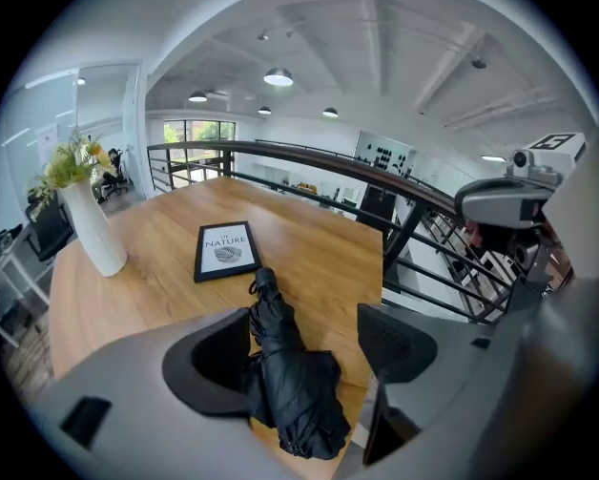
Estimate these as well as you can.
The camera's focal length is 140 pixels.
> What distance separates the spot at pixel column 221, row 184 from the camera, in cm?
72.0 cm.
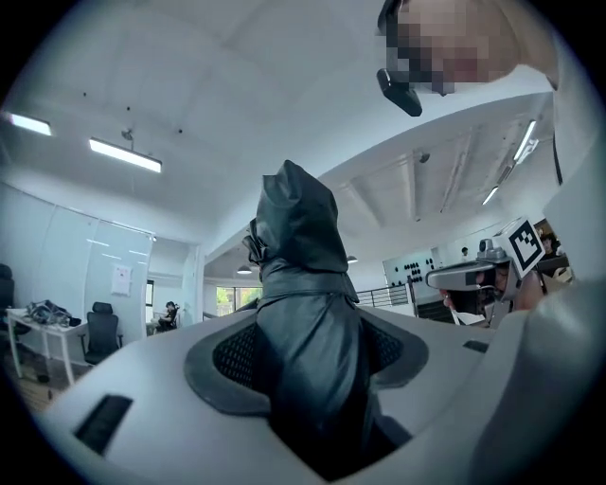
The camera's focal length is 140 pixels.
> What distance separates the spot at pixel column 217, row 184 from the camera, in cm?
272.9 cm.
